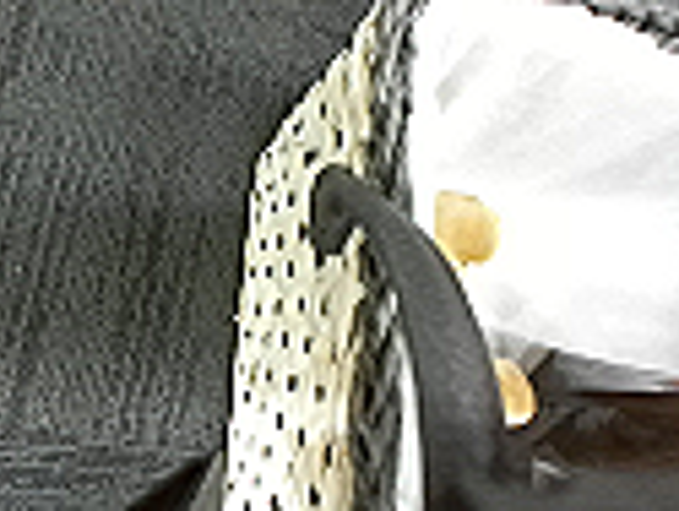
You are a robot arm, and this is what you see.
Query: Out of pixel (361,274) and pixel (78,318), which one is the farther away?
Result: Pixel (78,318)
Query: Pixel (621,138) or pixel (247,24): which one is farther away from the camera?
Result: Pixel (247,24)
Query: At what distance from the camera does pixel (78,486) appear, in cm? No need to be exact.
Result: 24 cm
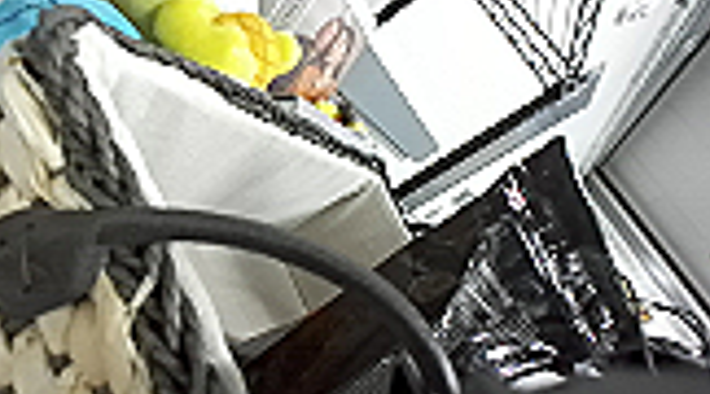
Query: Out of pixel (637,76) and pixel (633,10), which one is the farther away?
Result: Pixel (637,76)
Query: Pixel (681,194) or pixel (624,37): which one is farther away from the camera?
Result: Pixel (681,194)
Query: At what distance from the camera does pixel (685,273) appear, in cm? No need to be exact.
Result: 317 cm
